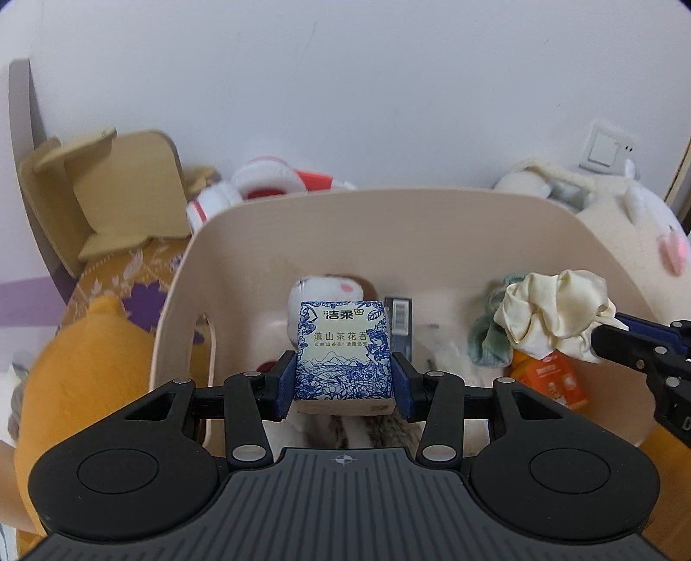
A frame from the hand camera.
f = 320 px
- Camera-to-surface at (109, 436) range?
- approx. 2.2 in
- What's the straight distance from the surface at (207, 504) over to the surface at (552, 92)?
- approx. 19.7 in
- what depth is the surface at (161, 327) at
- approx. 5.1 in
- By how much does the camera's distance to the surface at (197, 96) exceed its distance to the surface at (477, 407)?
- approx. 7.5 in
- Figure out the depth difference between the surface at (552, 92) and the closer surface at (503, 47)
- approx. 1.6 in
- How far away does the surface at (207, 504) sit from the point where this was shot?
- approx. 1.8 in
